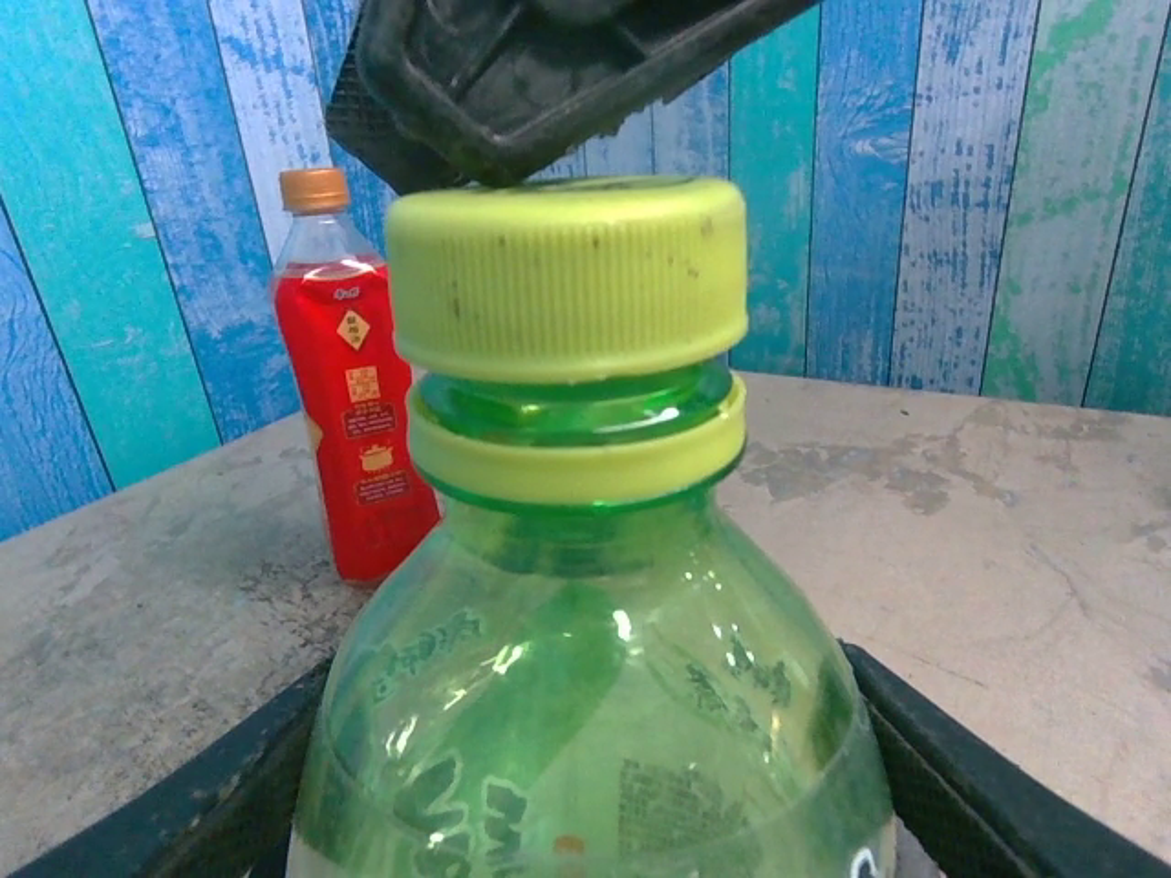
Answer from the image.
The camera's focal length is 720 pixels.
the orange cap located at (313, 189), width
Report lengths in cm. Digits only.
2.1
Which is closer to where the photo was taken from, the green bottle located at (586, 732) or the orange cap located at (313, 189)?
green bottle
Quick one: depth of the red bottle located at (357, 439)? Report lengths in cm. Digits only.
36.7
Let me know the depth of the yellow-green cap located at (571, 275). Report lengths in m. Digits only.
0.056
